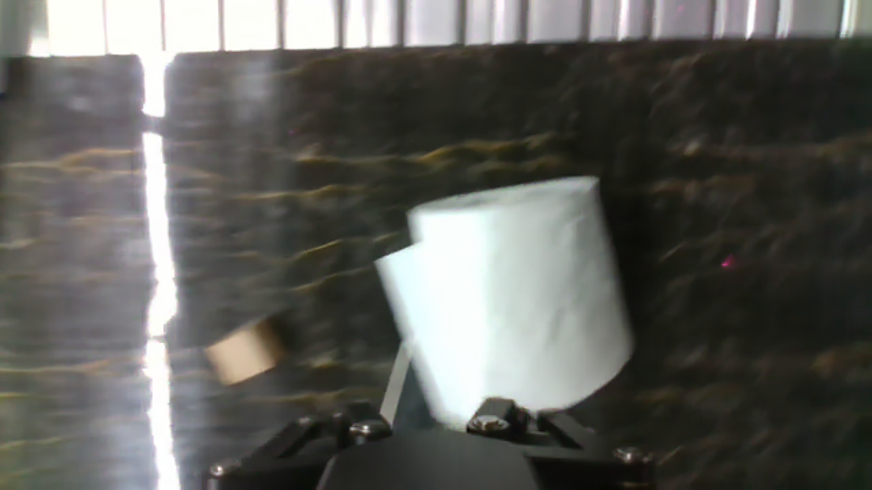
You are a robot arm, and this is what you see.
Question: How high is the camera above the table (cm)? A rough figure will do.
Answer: 42 cm.

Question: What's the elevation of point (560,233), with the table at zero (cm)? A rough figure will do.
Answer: 8 cm.

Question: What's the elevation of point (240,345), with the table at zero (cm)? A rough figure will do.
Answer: 3 cm.

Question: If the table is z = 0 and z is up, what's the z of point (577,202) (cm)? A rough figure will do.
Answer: 7 cm.

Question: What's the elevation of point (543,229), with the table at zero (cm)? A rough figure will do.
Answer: 8 cm.

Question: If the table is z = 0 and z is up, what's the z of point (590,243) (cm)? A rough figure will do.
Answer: 6 cm.

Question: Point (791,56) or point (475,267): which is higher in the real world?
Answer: Point (475,267).

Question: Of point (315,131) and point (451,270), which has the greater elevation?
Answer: Point (451,270).

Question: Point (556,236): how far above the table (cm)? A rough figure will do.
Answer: 8 cm.

